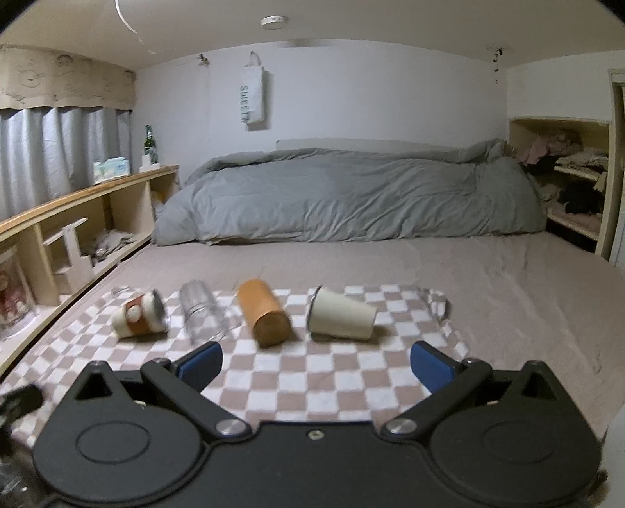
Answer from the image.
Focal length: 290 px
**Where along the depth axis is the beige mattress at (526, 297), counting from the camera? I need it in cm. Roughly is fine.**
68 cm

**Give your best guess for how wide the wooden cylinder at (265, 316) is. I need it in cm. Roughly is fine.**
6 cm

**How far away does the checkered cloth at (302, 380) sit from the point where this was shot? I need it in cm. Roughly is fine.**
39 cm

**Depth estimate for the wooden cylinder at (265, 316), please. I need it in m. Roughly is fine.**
0.44 m

